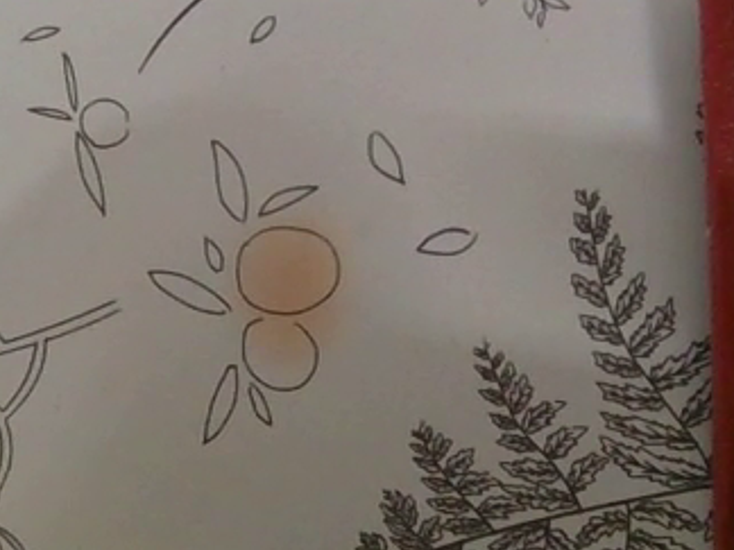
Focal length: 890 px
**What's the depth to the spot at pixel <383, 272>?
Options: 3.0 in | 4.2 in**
4.2 in

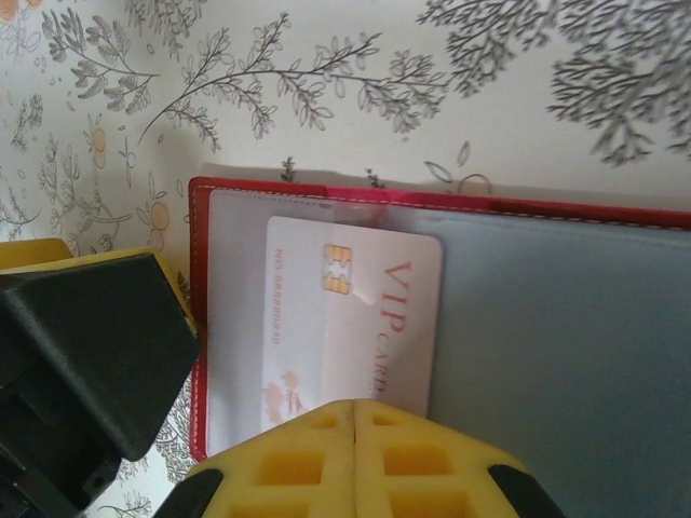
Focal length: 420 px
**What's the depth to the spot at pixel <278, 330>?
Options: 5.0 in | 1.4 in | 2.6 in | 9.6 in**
5.0 in

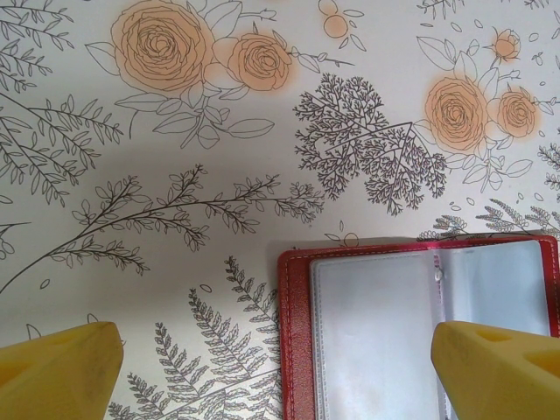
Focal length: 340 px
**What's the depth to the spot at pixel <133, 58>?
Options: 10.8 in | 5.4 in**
5.4 in

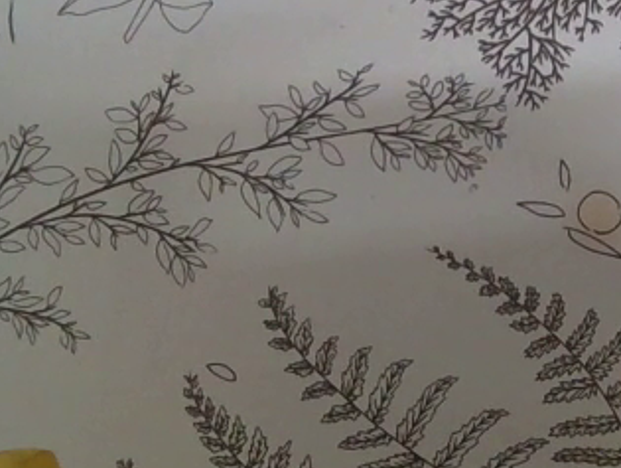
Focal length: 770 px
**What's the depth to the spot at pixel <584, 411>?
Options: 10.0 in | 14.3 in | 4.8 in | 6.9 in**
4.8 in

